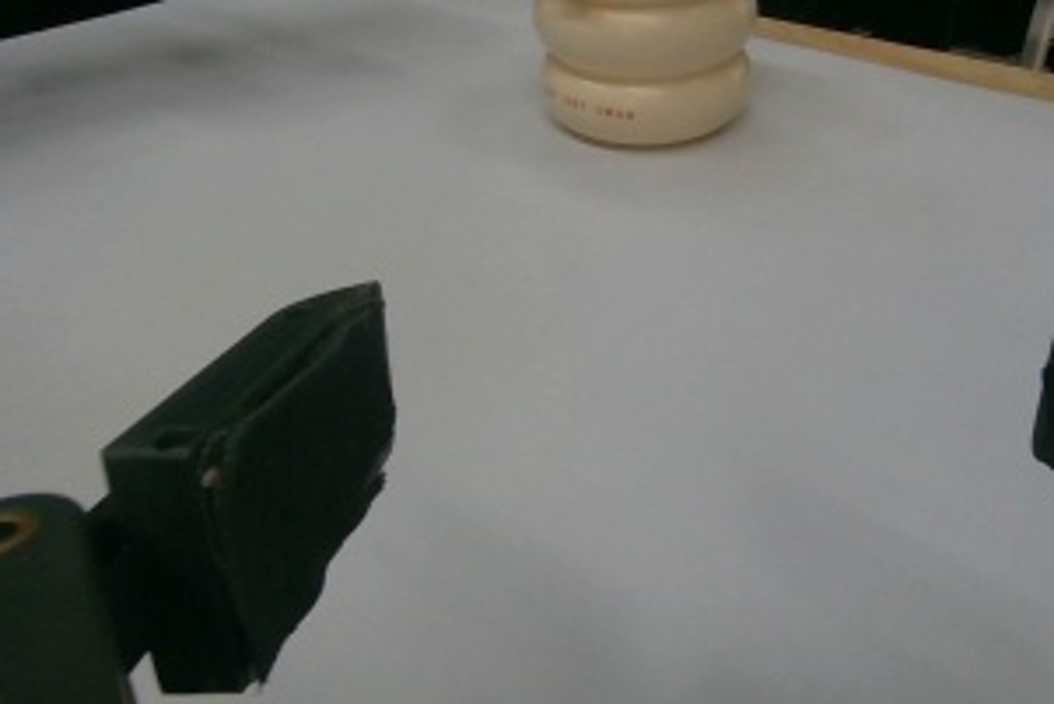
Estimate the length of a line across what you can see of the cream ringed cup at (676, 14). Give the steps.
Actual size ≈ 9.4 cm
Endpoints: (537, 14), (754, 14)
Apparent size = 754 - 537 = 217 px
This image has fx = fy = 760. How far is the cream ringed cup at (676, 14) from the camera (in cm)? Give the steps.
Distance = focal length × actual size / apparent size = 760 × 9.4 / 217 = 32.9 cm
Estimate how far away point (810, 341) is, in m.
0.24
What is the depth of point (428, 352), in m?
0.24
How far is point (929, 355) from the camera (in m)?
0.23
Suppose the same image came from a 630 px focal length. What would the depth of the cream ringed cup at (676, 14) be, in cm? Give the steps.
Distance = focal length × actual size / apparent size = 630 × 9.4 / 217 = 27.3 cm
